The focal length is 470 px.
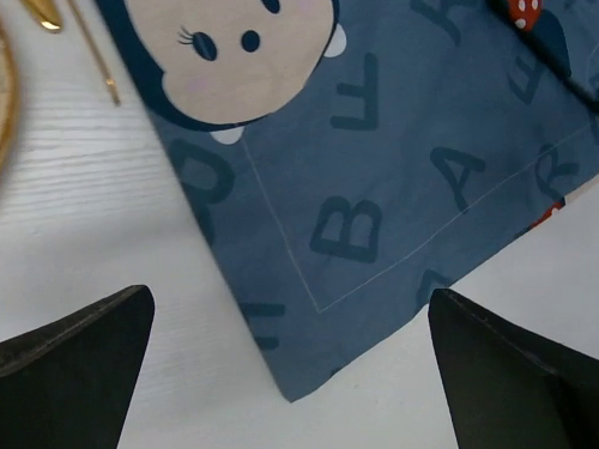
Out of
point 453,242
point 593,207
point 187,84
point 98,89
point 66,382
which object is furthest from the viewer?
point 593,207

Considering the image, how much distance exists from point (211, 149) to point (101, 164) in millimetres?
66

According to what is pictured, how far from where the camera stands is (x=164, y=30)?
28.4 cm

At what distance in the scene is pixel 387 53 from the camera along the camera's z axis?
348 mm

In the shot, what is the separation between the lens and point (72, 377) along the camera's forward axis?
3.89 inches

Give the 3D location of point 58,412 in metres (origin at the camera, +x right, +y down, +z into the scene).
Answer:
(-0.049, 0.038, 0.093)

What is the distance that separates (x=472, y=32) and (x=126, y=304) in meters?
0.361

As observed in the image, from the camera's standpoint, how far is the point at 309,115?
1.063ft

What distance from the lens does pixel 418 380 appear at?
0.375 meters

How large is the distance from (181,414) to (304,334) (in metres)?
0.097

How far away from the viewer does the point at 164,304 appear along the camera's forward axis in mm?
289

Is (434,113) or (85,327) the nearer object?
(85,327)

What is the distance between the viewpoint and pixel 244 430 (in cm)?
31.4

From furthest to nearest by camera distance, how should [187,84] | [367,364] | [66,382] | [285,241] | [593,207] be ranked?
[593,207], [367,364], [285,241], [187,84], [66,382]

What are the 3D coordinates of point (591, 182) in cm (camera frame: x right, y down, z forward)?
(28.7, -4.1, 45.3)

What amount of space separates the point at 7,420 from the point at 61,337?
2.3 cm

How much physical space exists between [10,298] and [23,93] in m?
0.111

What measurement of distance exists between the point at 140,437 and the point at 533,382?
27.0 centimetres

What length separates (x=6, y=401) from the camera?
77 mm

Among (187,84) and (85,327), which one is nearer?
(85,327)

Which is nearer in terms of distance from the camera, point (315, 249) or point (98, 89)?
point (98, 89)

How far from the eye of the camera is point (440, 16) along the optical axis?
1.203 ft

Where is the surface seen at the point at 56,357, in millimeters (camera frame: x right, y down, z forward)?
(-49, 27, 93)
